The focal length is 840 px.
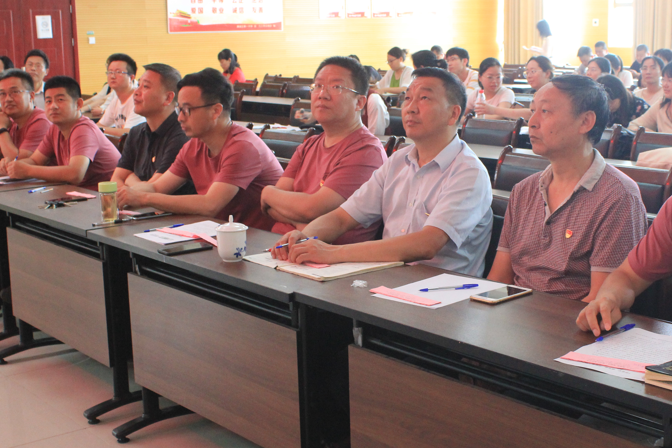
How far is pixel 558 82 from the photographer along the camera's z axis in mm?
2278

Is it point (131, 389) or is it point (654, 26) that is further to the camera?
point (654, 26)

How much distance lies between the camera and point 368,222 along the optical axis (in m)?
2.91

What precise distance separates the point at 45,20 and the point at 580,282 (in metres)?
10.3

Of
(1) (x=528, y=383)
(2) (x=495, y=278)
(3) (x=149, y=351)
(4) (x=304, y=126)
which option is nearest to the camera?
(1) (x=528, y=383)

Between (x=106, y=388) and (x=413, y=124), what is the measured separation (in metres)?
1.69

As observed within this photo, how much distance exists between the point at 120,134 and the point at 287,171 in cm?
294

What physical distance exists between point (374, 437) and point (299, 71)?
1168 centimetres

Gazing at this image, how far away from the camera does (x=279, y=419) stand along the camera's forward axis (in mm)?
2316

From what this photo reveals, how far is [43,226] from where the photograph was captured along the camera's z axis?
3565mm

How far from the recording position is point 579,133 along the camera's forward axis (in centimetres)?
224

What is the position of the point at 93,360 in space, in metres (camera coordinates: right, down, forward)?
(-1.07, 0.60, 3.75)

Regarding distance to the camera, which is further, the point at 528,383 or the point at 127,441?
the point at 127,441

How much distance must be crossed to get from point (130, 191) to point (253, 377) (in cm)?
122

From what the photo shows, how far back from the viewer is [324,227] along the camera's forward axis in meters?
2.83

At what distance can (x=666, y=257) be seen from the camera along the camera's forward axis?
1937 millimetres

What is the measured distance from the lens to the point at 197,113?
3.34 meters

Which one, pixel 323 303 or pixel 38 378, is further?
pixel 38 378

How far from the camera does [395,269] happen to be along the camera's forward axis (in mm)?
2325

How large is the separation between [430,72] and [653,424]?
56.2 inches

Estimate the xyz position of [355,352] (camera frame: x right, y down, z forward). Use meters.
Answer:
(0.05, 0.31, 2.04)

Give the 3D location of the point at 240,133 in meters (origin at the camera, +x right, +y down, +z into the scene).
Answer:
(-0.38, -0.36, 3.40)

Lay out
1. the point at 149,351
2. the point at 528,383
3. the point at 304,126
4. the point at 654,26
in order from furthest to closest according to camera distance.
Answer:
the point at 654,26, the point at 304,126, the point at 149,351, the point at 528,383
